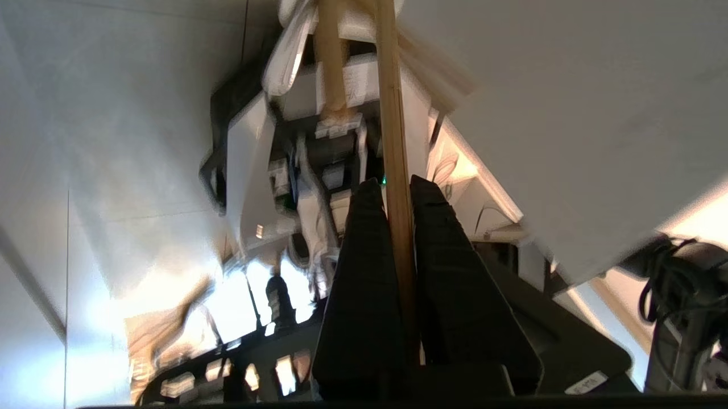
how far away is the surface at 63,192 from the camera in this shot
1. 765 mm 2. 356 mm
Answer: 1
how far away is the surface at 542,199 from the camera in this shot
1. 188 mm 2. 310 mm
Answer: 1
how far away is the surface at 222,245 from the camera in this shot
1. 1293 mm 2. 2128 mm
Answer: 1
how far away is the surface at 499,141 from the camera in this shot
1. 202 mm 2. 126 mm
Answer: 1
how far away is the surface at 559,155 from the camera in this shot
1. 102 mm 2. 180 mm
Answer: 2
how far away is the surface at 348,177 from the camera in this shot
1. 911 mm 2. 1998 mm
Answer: 1
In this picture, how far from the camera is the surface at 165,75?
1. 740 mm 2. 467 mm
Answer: 1
